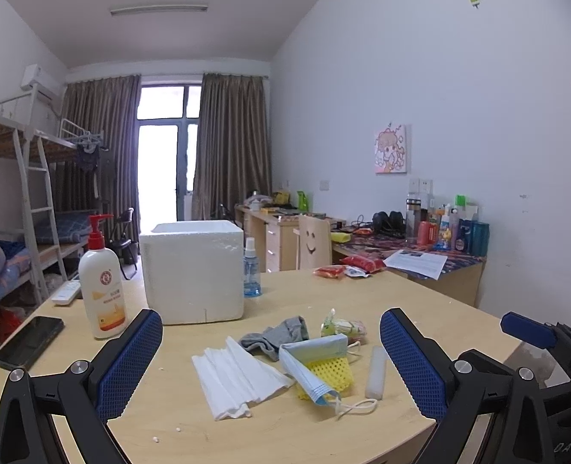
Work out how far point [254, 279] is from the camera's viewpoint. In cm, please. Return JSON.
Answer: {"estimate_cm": 56.0}
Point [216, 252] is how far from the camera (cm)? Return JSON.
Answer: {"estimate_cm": 41.7}
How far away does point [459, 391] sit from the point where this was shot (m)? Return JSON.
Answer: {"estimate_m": 0.054}
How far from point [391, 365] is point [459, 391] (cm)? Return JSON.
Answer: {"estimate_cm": 31.3}
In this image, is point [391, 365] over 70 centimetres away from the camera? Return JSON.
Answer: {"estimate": false}
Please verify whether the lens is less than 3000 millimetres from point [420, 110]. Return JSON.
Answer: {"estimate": true}
